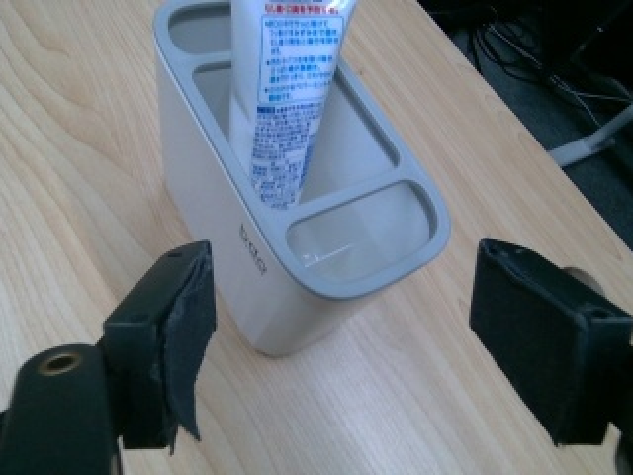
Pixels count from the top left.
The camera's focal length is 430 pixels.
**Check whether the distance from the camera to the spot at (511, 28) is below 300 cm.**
Yes

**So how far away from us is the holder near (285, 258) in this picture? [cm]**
About 14.5 cm.

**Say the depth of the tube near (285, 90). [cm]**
Depth: 17.1 cm.

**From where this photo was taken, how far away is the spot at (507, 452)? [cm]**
About 25.8 cm.

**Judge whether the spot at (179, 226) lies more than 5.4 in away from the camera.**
Yes

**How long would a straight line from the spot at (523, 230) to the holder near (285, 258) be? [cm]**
Close to 26.7 cm.

